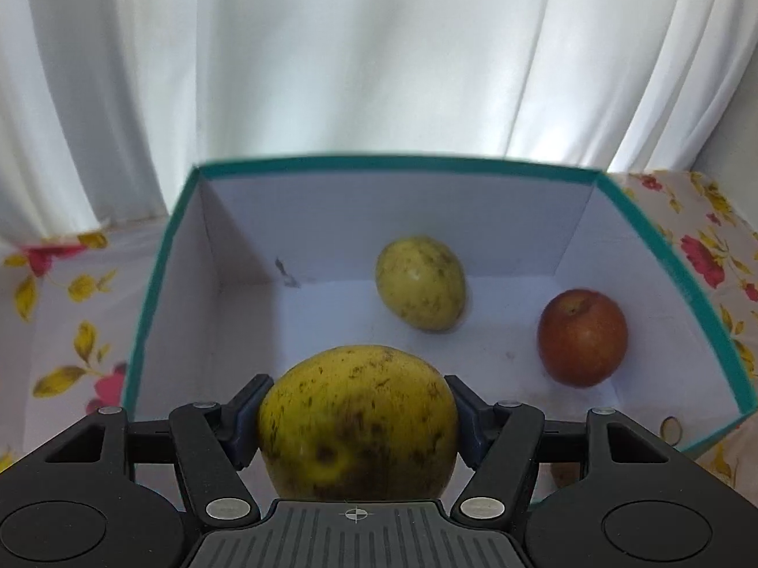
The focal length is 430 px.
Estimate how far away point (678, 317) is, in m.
0.209
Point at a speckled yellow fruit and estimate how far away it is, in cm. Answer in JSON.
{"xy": [359, 417], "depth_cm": 9.9}
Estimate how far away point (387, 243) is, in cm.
30.9
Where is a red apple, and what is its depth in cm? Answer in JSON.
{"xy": [581, 337], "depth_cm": 24.0}
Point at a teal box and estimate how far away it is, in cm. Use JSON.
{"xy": [144, 302], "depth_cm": 16.9}
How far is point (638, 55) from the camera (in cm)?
35.8
